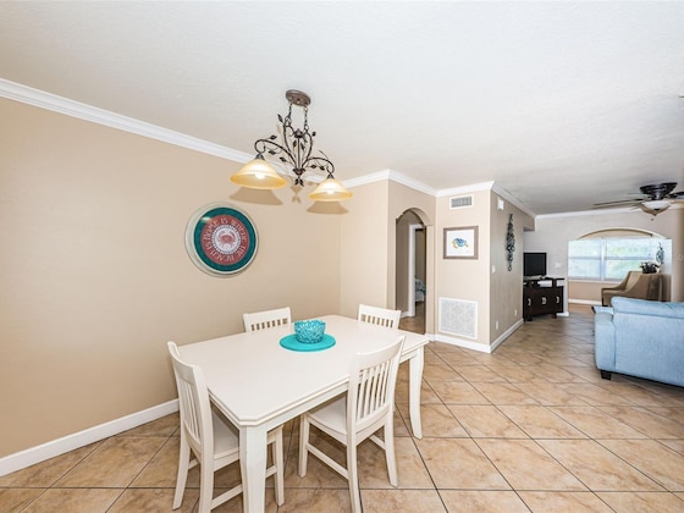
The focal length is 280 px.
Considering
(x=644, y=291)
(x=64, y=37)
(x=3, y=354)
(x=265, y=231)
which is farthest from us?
(x=644, y=291)

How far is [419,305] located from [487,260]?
121 inches

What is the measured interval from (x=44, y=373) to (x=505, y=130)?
3794mm

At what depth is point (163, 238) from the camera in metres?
2.20

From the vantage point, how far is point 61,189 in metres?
1.75

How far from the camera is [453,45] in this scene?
1394 mm

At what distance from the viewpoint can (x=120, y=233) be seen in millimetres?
1987

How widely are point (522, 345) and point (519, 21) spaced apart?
4351mm

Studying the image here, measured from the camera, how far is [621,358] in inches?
121

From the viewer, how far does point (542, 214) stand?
6.91 metres

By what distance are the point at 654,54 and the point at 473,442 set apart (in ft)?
8.33

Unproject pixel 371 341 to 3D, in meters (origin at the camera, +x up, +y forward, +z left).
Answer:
(-0.61, 1.98, -0.20)

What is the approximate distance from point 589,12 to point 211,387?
234 centimetres

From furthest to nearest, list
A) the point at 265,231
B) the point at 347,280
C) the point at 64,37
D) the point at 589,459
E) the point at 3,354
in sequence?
the point at 347,280 > the point at 265,231 > the point at 589,459 > the point at 3,354 > the point at 64,37

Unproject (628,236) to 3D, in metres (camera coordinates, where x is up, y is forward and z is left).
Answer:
(0.49, 7.20, -6.94)

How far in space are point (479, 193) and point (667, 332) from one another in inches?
91.0

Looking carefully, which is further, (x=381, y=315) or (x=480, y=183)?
(x=480, y=183)

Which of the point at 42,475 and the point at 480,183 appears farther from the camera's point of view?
the point at 480,183

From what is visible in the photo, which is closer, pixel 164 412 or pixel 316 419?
pixel 316 419

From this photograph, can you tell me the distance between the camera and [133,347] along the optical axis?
80.9 inches

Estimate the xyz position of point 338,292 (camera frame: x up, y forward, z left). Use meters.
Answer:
(-0.49, 3.76, 0.07)

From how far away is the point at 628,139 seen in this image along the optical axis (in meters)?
2.60

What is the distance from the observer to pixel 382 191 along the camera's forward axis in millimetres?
3403
